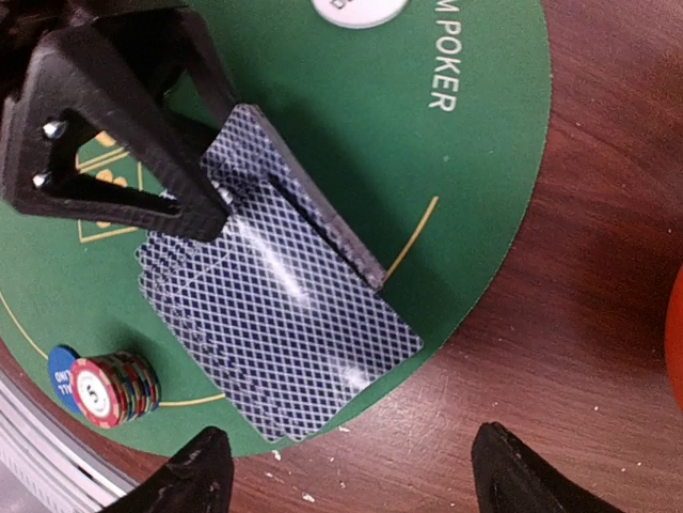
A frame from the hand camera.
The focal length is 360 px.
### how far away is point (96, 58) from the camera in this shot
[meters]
0.073 m from the camera.

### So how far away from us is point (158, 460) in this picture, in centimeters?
Looks like 18.2 cm.

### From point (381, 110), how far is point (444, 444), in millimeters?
156 mm

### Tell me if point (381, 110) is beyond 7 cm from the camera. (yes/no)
Yes

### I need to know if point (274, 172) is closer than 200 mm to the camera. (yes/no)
Yes

